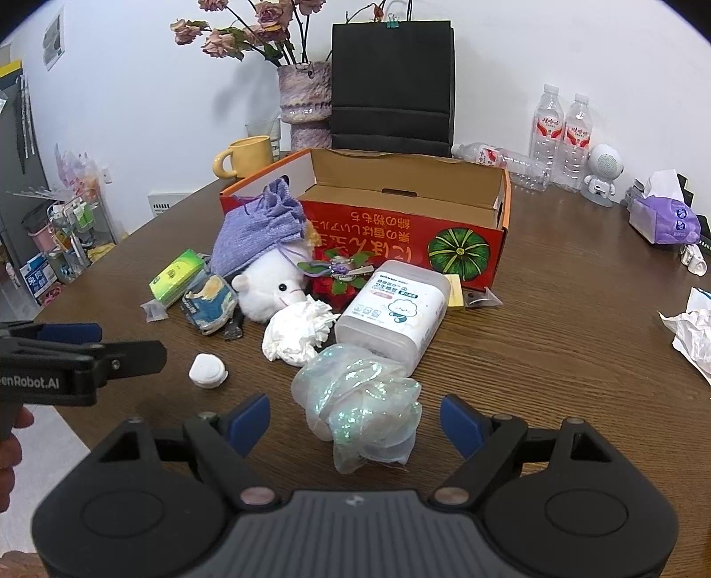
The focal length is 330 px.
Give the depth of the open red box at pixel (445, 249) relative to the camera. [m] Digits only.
0.300
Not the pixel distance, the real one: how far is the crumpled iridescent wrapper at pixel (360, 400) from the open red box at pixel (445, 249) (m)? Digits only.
0.188
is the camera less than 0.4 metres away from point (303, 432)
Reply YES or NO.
YES
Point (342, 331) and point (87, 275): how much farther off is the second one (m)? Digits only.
0.162
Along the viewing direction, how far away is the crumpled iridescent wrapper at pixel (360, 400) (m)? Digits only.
0.170
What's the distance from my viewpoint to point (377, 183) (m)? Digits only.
0.513
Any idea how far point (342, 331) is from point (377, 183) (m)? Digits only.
0.363
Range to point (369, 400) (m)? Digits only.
0.171
